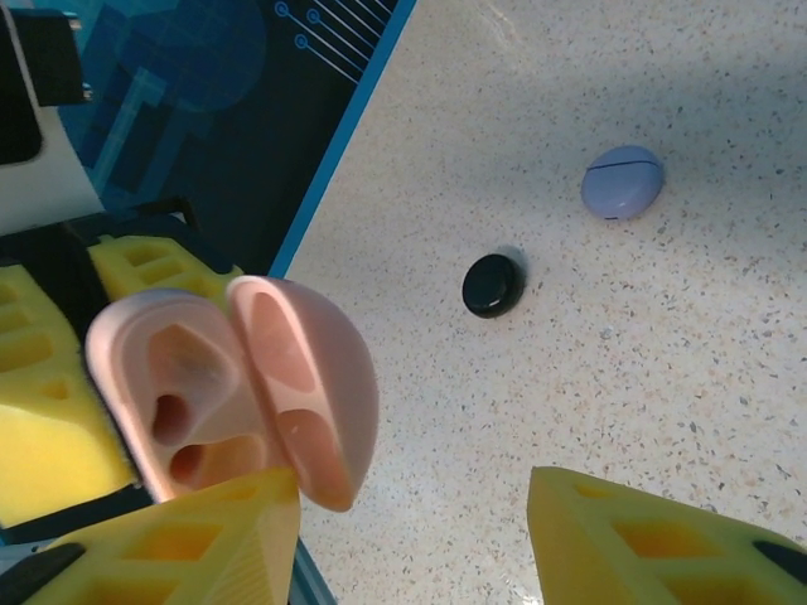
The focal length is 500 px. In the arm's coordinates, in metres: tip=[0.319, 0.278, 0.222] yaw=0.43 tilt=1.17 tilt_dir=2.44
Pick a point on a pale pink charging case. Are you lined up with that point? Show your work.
Pale pink charging case: at (214, 397)
Spot straight below the gripper: (412, 490)
Error right in the picture ≈ -0.016 m
Error up in the picture ≈ 0.014 m
Picture right, in the arm's axes = (cos(yaw), sin(yaw)) = (cos(0.43), sin(0.43)) = (0.909, 0.417)
Picture up, in the arm's axes = (-sin(yaw), cos(yaw)) = (-0.417, 0.909)
Move = error right × picture right + error up × picture up = -0.016 × (0.909, 0.417) + 0.014 × (-0.417, 0.909) = (-0.020, 0.006) m
Target = tip + move = (0.319, 0.278) + (-0.020, 0.006) = (0.299, 0.284) m
Length of the move = √((-0.020)² + 0.006²) = 0.021 m
Lined up (within 0.02 m)? 0.021 ≥ 0.02, so no
